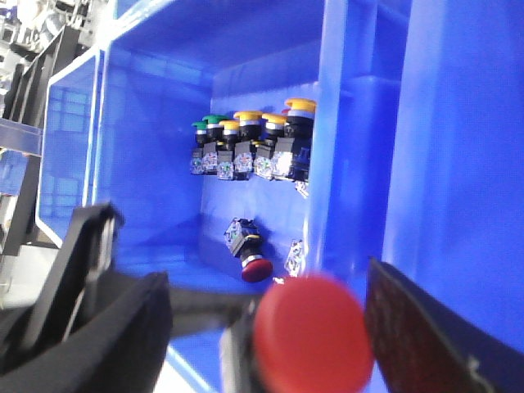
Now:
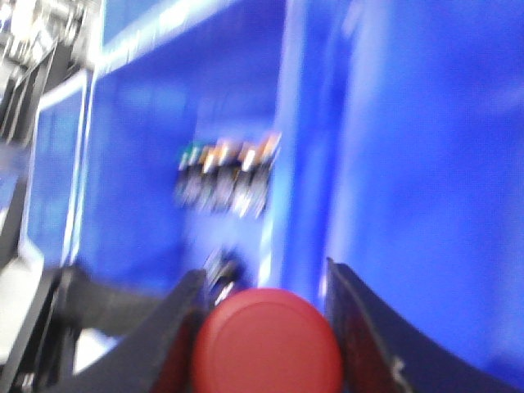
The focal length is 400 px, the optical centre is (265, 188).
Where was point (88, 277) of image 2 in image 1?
moved
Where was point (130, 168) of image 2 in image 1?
[145, 139]
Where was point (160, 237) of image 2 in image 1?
[176, 212]
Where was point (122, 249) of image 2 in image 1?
[138, 223]
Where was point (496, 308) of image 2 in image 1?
out of view
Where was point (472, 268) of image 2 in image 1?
out of view
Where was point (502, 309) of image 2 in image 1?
out of view
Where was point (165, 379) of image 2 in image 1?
on the gripper
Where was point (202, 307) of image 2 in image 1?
on the gripper
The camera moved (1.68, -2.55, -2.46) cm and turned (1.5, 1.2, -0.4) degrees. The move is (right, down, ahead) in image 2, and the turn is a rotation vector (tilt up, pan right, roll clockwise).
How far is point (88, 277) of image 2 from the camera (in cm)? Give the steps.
Same point in image 1: it moved, so can't triangulate
Depth by eye ≈ 22.5 cm
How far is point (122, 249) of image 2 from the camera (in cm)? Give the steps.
Same point in image 1: (138, 223)
Lens distortion: small
Corrected for the turn = (138, 223) rotated by (-1.5, -1.2, 0.4) degrees = (128, 233)
Disparity in y = 233 - 249 = -16 px
Pixels from centre = 233 - 188 = 45 px
Depth = (focal length × move down - pixels from centre × move ahead) / disparity = (400 × (-2.55) - 45 × (-2.46)) / (-16) = (-1020 - (-110.7)) / (-16) = -909.3 / (-16) = 56.8 cm
